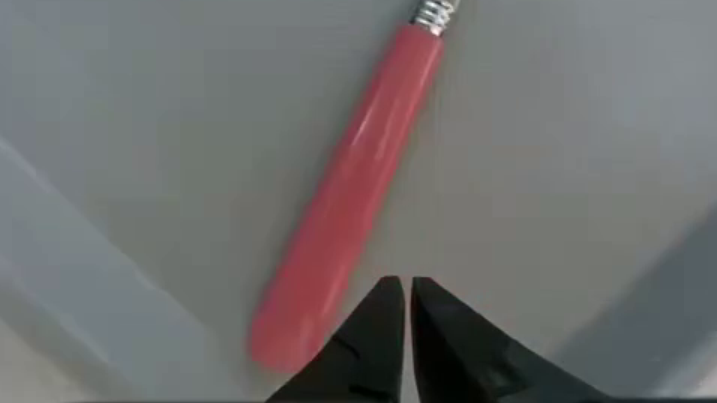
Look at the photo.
what is distance of the surface at 480,162 to the camera ~127 millimetres
Camera distance of the surface at 185,297? ~135 millimetres
Please estimate how far the surface at 95,339 lies from the surface at 480,162. ~116 millimetres
What distance separates the surface at 380,119 from the surface at 428,92? ~15 millimetres
How far away does the surface at 353,228 sit from the point where this was shot? ~126 millimetres
In this picture, how far from the camera is the surface at 428,92? ~126 millimetres
How far does the surface at 380,119 lie from the point of view of this shot? ~124 millimetres
